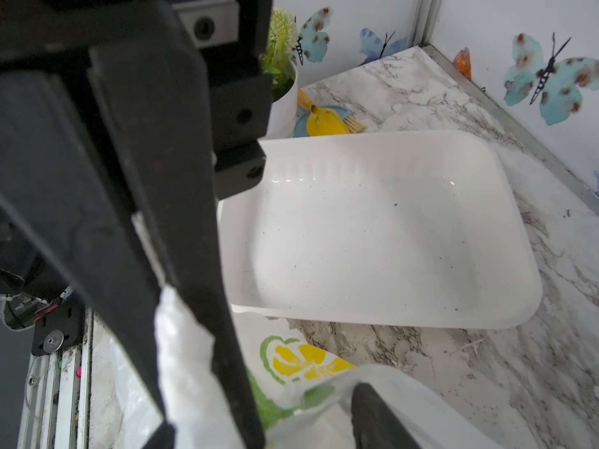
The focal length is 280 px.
To drop the twisted white handle @ (190, 384) out of the shot soonest, which way should the camera pan, right or left?
=> Right
If the camera pans left, does the twisted white handle @ (190, 384) leave the frame later or earlier than whatever is at the centre right now?
=> Later
